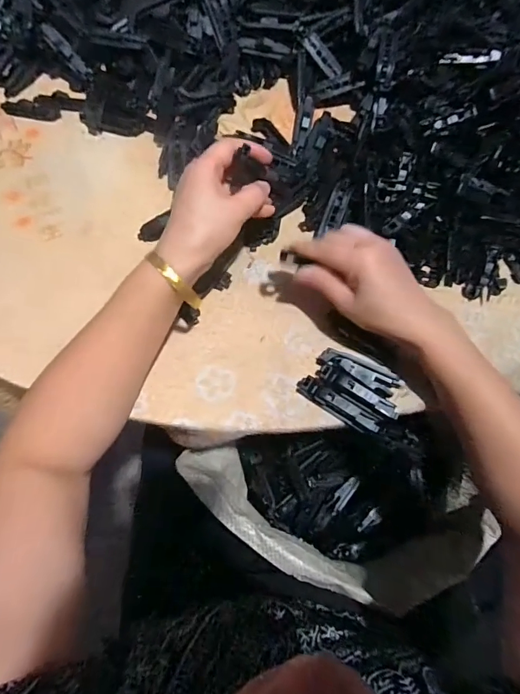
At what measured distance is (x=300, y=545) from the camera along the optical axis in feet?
1.65

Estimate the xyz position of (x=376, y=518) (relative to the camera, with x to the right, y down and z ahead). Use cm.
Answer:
(16.1, 23.7, 58.8)

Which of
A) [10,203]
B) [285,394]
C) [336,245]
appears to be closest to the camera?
[336,245]

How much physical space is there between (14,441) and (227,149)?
0.28 metres

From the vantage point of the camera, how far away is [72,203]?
457 millimetres

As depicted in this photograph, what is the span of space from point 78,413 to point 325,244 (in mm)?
237

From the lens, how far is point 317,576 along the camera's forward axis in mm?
477

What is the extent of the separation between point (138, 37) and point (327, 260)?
0.37 m

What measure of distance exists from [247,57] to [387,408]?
0.42 m

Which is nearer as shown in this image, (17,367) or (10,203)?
(17,367)

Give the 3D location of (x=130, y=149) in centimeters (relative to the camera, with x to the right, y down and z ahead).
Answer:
(-14.8, -22.6, 47.6)

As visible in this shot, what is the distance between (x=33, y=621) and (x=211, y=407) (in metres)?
0.19

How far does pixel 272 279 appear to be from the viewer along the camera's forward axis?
41.8 centimetres

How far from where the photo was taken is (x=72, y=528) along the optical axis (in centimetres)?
31.5

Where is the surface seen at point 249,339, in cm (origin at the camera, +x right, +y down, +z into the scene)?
(-0.9, -0.7, 39.9)

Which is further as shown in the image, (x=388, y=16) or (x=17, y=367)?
(x=388, y=16)

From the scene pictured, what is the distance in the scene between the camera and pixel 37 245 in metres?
0.44

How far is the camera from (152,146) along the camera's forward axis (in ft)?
1.56

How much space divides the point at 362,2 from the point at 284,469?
59.0 cm

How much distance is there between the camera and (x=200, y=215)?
31.2 centimetres

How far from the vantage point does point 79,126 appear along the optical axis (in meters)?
0.49

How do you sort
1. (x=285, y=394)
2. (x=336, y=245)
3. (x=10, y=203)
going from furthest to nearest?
(x=10, y=203) > (x=285, y=394) > (x=336, y=245)

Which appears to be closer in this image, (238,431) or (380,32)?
(238,431)
